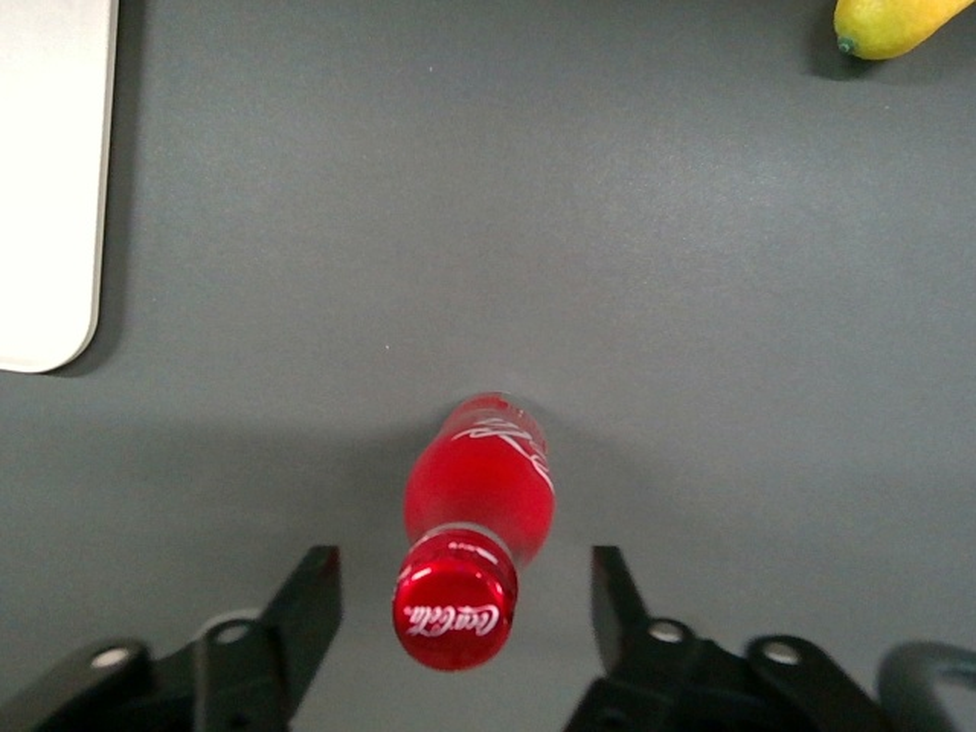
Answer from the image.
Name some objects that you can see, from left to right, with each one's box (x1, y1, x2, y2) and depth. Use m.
1. white tray: [0, 0, 117, 372]; 0.296 m
2. red Coca-Cola bottle: [393, 393, 555, 671]; 0.173 m

